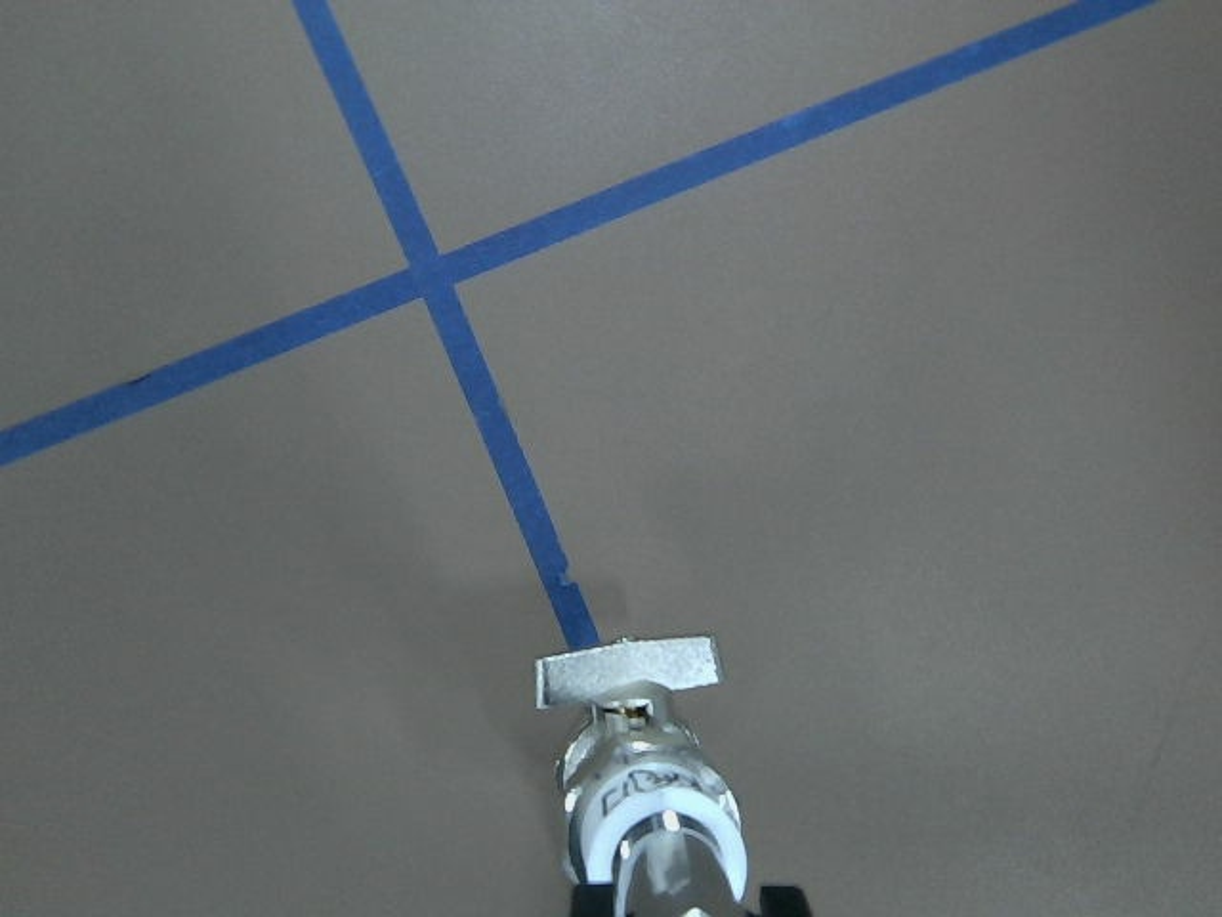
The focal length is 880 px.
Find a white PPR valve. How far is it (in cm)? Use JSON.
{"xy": [652, 812], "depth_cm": 18.6}
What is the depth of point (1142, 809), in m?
0.286
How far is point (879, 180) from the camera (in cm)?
28.6
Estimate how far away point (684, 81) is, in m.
0.282
